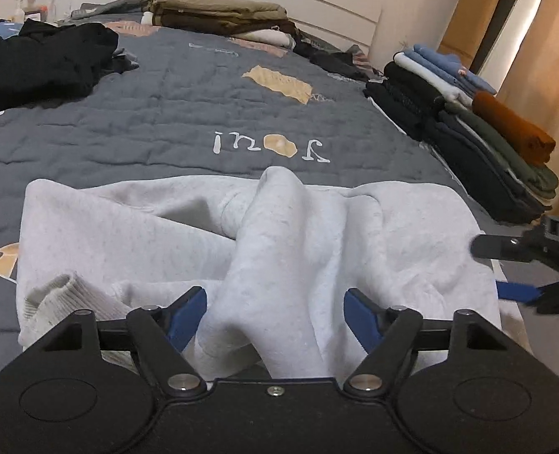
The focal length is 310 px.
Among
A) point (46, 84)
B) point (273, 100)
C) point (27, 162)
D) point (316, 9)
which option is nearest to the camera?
point (27, 162)

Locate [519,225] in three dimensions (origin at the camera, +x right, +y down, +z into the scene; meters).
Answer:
(0.596, 0.002, 0.606)

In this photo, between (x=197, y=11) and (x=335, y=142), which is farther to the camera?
(x=197, y=11)

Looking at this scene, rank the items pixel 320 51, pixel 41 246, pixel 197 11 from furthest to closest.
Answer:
1. pixel 320 51
2. pixel 197 11
3. pixel 41 246

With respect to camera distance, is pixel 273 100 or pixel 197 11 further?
pixel 197 11

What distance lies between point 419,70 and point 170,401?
0.98m

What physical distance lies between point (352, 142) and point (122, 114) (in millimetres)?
425

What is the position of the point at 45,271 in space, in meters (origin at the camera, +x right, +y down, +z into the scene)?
(-0.149, 0.030, 0.157)

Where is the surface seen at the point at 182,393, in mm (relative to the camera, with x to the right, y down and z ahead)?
(-20, 35, 56)

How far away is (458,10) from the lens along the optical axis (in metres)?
1.41

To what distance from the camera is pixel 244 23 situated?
1.14 meters

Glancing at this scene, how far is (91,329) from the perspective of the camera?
0.07 meters

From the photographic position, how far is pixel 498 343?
67 mm

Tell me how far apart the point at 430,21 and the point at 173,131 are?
2.08 m

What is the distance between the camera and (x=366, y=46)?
1609 mm

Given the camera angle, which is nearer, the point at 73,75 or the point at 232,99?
the point at 73,75

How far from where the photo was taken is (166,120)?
0.44 metres

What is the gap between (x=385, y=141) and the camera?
671 millimetres

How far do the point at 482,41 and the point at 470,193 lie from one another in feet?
5.11

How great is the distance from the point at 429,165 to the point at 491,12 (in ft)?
5.36

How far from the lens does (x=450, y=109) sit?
0.69 m

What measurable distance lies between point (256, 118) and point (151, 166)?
0.26m

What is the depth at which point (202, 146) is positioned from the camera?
0.41 metres
